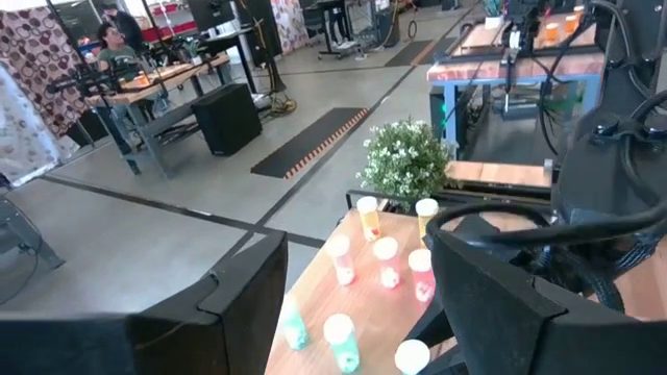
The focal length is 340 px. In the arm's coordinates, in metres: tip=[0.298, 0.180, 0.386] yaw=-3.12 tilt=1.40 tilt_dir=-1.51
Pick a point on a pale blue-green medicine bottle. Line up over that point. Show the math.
Pale blue-green medicine bottle: pixel (339, 326)
Spot straight below the gripper: below the picture
Error right in the picture ≈ -0.049 m
Error up in the picture ≈ 0.123 m
Picture right, in the arm's axes = (cos(yaw), sin(yaw)) = (cos(-3.12), sin(-3.12)) = (-1.000, -0.022)
Picture up, in the arm's axes = (-sin(yaw), cos(yaw)) = (0.022, -1.000)
Move = error right · picture right + error up · picture up = -0.049 · (-1.000, -0.022) + 0.123 · (0.022, -1.000) = (0.052, -0.122) m
Goal = tip + move = (0.298, 0.180) + (0.052, -0.122) = (0.350, 0.058) m
Length of the move = √(0.052² + (-0.122)²) = 0.133 m
Lined up to begin with (within 0.02 m)? 0.133 ≥ 0.02, so no
